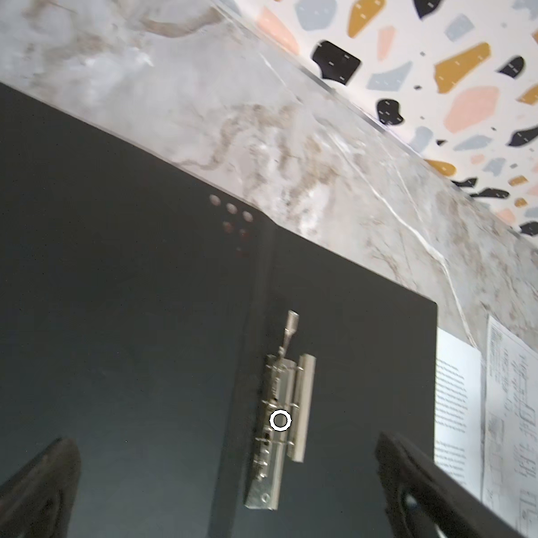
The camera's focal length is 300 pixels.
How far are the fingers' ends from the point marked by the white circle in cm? About 14.0 cm
